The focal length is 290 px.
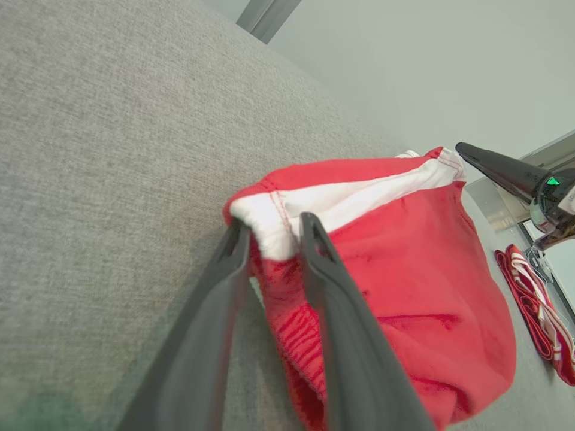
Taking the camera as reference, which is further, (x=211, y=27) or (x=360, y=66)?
(x=360, y=66)

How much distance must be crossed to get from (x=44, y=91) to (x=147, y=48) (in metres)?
0.068

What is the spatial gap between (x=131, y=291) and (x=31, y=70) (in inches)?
3.75

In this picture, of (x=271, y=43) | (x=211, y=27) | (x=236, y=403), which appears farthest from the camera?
(x=271, y=43)

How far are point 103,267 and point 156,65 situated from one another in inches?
4.48

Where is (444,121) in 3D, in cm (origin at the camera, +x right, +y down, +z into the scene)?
(44.4, -26.5, 84.3)

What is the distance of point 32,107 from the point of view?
97 millimetres

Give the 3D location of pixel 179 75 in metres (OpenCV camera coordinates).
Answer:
(-0.060, -0.079, 0.158)

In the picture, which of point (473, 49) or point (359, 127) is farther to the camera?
point (473, 49)

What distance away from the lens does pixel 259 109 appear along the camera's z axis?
0.196 m

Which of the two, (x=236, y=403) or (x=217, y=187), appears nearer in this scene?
(x=236, y=403)

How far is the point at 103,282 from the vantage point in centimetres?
9.0

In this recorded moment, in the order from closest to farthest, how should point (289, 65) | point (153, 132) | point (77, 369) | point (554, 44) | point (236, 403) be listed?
point (77, 369)
point (236, 403)
point (153, 132)
point (289, 65)
point (554, 44)

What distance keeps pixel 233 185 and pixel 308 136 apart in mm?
99

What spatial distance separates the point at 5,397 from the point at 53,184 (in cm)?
6.2

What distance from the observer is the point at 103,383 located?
8.0 centimetres

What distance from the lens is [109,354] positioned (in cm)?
8.4

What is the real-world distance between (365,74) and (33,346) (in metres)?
0.742

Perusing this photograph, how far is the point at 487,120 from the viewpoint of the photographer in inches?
33.81

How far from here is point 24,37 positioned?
4.20 inches

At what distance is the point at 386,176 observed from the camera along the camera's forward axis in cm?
18.4

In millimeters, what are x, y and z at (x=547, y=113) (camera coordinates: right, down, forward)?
(752, -296, 861)

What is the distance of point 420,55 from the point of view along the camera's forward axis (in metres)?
0.652
